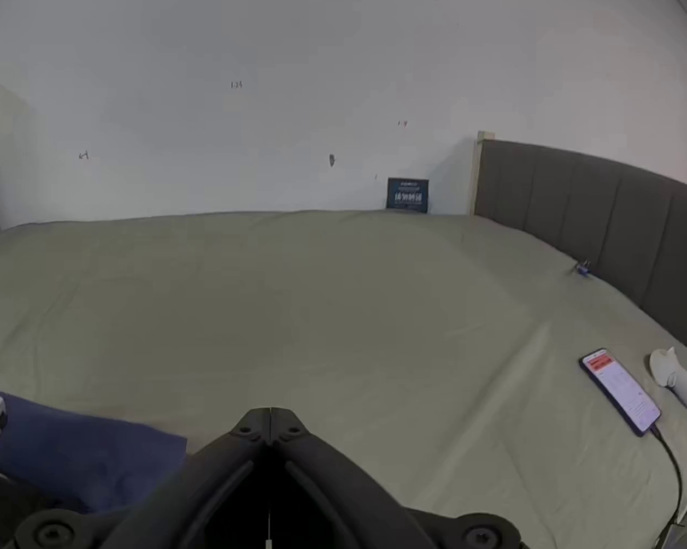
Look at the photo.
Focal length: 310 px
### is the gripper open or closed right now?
The gripper looks closed, with its fingertips together.

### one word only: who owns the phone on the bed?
Unknown

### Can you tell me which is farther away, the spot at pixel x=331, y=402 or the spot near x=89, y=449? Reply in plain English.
As for the spot at pixel x=331, y=402 and the spot near x=89, y=449, the farther away is the spot at pixel x=331, y=402.

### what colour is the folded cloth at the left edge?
dark blue

